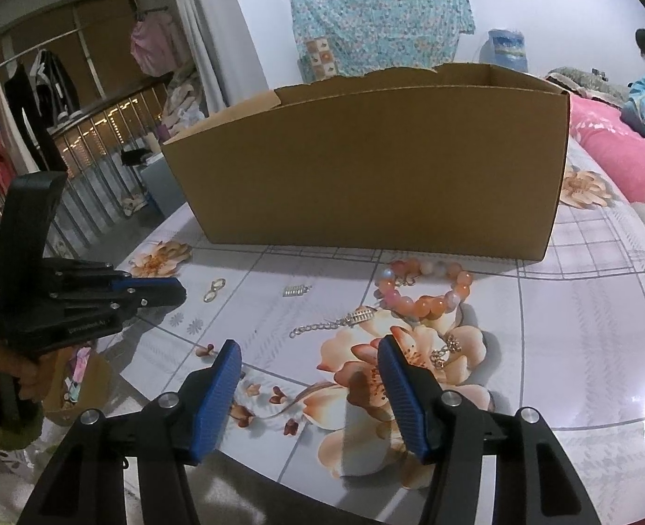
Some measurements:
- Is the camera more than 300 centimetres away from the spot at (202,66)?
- Nope.
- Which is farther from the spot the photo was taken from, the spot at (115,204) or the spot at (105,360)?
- The spot at (115,204).
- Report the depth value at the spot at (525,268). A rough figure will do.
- 16 centimetres.
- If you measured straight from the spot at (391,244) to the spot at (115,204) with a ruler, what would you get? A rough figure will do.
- 263 centimetres.
